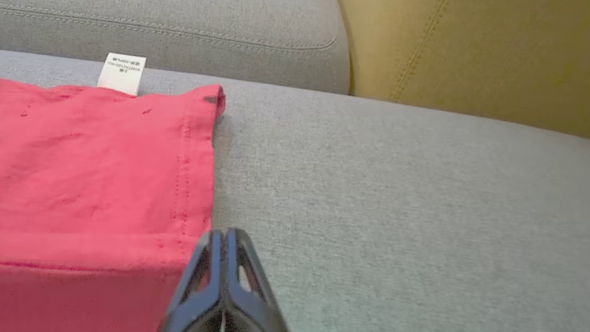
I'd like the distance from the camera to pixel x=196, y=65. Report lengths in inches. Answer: approximately 17.6 inches
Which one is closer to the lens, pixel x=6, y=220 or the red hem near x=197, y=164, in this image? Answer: pixel x=6, y=220
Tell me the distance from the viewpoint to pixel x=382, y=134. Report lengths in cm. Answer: approximately 26.8 centimeters
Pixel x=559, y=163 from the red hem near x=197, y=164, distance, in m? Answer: approximately 0.237 meters
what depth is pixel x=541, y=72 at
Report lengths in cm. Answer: approximately 45.0 centimeters
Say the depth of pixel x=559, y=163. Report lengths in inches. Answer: approximately 11.3 inches
